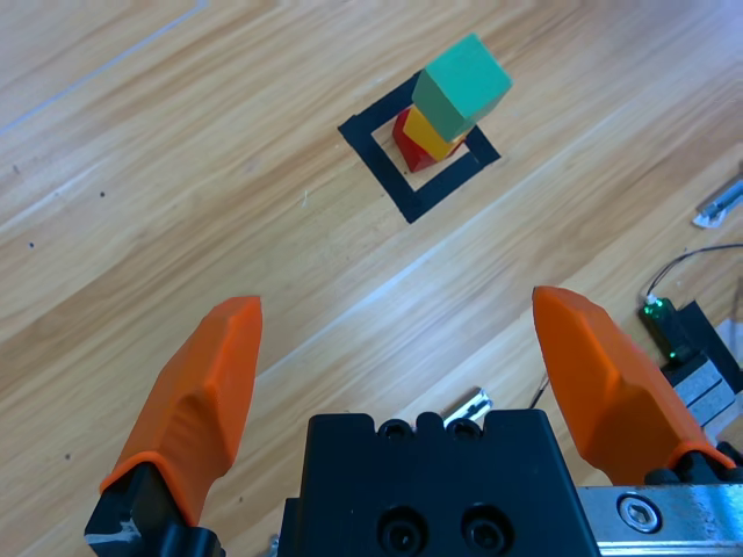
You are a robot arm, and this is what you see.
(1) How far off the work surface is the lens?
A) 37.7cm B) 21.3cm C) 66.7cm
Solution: A)
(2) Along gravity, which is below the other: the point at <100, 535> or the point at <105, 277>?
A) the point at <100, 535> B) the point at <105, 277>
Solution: B)
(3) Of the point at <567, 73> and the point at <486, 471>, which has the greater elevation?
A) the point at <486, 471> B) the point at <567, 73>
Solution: A)
